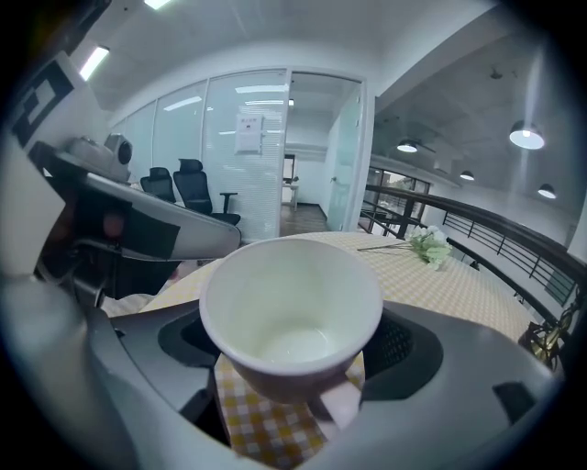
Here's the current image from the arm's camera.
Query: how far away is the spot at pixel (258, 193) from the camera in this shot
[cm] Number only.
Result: 162.2
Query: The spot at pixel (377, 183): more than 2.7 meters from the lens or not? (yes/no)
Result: yes
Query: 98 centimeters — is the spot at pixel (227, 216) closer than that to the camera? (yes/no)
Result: no
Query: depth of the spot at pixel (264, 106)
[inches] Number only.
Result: 49.3
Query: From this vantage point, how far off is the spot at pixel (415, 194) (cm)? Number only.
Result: 84.8
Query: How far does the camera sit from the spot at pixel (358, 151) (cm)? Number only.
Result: 138.1
